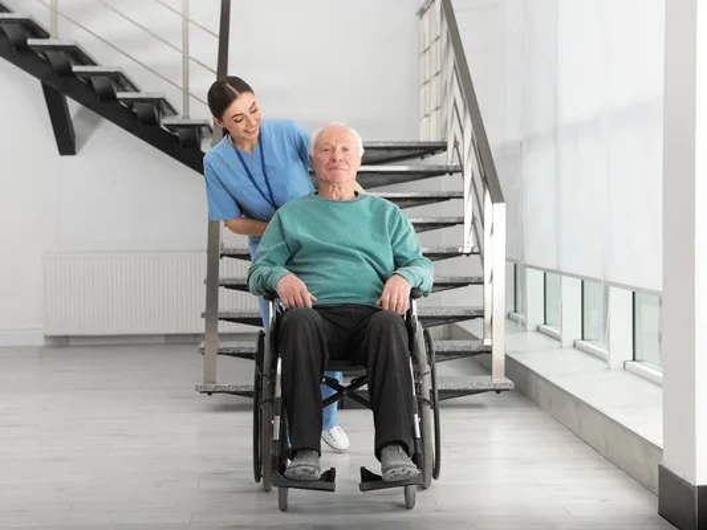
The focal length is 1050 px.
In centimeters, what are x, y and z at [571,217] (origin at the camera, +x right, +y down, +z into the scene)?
(92, -20, 441)

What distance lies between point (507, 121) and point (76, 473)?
3281mm

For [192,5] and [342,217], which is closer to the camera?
[342,217]

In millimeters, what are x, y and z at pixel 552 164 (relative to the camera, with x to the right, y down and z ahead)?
(906, -456, 4769)

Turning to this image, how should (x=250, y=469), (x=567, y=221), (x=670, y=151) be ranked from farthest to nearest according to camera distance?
(x=567, y=221)
(x=250, y=469)
(x=670, y=151)

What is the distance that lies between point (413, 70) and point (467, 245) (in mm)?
2536

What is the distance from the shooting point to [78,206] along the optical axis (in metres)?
6.64

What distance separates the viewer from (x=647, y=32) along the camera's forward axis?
3473mm

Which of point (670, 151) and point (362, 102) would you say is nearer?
point (670, 151)

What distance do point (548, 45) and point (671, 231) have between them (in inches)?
92.1

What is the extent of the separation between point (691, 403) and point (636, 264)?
112cm

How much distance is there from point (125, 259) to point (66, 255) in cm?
36

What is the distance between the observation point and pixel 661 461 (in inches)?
111

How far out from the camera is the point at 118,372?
5459 mm

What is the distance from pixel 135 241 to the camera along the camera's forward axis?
667 centimetres

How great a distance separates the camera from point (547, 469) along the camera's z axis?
3.25m

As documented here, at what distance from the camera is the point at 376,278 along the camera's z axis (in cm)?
290

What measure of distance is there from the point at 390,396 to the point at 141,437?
4.86ft

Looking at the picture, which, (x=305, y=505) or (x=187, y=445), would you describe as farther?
(x=187, y=445)

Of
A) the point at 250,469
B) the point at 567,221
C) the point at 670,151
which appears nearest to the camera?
the point at 670,151

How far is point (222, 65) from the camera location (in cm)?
474

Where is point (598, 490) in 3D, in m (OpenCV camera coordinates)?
(0.70, 0.64, 2.98)

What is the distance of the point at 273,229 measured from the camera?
2.99 metres
